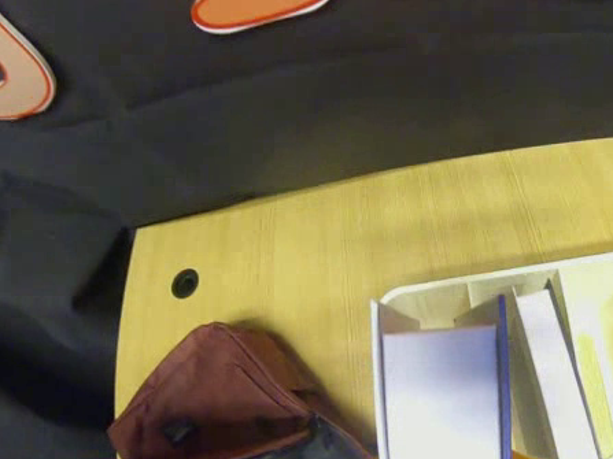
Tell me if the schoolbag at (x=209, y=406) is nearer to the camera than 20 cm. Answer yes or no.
No.
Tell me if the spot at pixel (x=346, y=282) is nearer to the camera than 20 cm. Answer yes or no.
No.
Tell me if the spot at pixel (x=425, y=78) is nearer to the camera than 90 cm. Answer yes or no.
Yes.
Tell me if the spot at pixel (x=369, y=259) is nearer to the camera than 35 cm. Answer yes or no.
No.
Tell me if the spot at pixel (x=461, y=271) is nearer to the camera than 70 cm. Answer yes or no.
Yes.
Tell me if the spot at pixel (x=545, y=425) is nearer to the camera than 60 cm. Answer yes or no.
Yes.
